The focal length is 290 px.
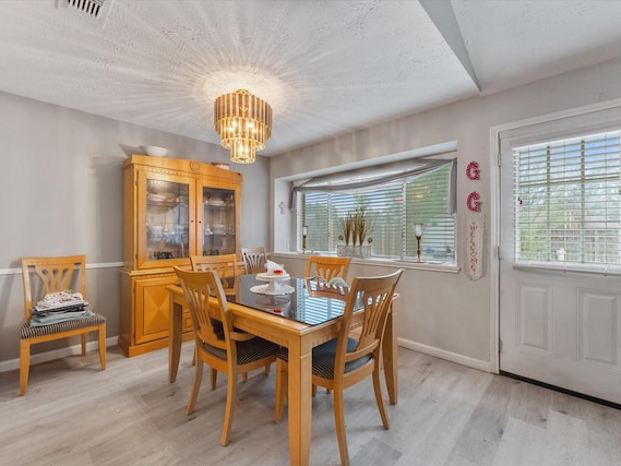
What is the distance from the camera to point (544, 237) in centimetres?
232

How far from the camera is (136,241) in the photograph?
2.85m

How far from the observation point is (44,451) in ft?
5.05

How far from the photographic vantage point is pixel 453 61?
207 centimetres

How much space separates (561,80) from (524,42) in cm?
55

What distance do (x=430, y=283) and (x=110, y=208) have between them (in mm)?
3344

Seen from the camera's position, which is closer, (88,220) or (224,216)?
(88,220)

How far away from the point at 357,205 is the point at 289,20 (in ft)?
8.24

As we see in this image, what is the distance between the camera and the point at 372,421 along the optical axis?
1.85m

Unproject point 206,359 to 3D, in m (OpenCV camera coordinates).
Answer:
(-0.64, 0.78, 1.79)

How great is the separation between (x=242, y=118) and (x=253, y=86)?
1.42 feet

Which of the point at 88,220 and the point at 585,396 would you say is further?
the point at 88,220

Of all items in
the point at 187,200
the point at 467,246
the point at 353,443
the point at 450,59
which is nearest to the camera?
the point at 353,443

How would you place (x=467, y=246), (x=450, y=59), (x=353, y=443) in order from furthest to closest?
(x=467, y=246), (x=450, y=59), (x=353, y=443)

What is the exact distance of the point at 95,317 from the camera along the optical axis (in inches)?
95.8

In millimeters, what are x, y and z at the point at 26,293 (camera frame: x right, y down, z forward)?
(-2360, 498, 2361)

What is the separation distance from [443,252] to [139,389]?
3.01m

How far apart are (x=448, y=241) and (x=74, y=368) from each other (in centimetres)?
368

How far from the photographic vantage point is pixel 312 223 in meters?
4.48

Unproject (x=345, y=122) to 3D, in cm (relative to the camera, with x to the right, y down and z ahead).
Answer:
(36, -117, 314)

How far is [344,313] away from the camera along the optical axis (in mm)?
1486

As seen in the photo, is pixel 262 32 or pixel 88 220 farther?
pixel 88 220

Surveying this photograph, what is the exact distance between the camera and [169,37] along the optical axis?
68.7 inches
